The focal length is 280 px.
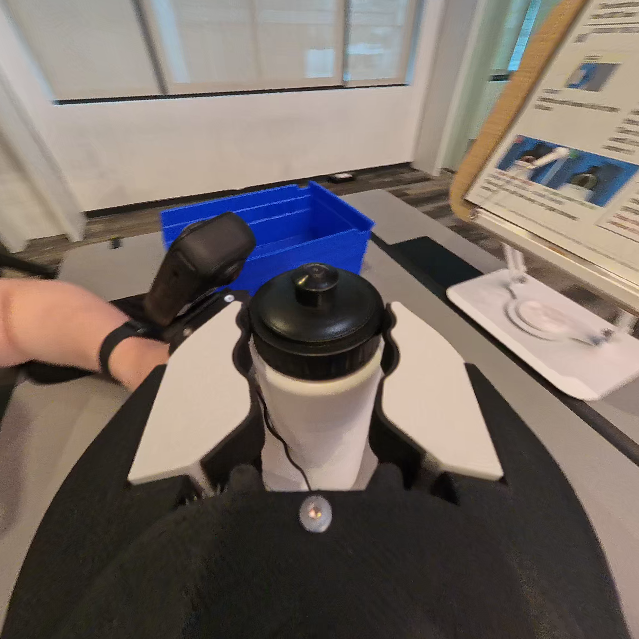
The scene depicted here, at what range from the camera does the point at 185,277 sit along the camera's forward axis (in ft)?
0.465

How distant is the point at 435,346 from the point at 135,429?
9.3 cm

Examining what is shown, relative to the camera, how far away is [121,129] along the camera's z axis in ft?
6.919

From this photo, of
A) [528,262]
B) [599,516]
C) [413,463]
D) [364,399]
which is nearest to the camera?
[413,463]

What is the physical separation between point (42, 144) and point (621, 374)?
310.0 centimetres

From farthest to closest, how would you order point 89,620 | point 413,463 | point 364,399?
point 364,399, point 413,463, point 89,620

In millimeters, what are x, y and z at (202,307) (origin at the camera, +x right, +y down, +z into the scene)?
(-87, -9, 207)

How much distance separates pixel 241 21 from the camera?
2.075 metres

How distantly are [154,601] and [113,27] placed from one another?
2.960m

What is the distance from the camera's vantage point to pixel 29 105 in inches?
72.72

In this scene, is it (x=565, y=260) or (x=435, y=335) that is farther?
(x=565, y=260)

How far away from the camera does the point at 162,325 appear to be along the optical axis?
0.672 feet

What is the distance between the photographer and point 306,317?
0.118 meters

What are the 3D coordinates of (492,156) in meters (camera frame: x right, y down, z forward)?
(0.213, -0.199, 0.343)

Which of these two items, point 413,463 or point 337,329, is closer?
point 413,463

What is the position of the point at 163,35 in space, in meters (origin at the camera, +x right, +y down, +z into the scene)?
(-1.084, -1.974, 1.949)

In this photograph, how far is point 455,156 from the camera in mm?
3174

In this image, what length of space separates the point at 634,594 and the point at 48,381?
59.4 cm

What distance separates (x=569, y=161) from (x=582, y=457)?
0.969 feet

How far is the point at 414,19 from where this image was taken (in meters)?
2.510

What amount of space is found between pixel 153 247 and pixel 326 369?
23.72 inches

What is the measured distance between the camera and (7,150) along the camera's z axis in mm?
1796

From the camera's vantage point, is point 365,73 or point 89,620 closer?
point 89,620
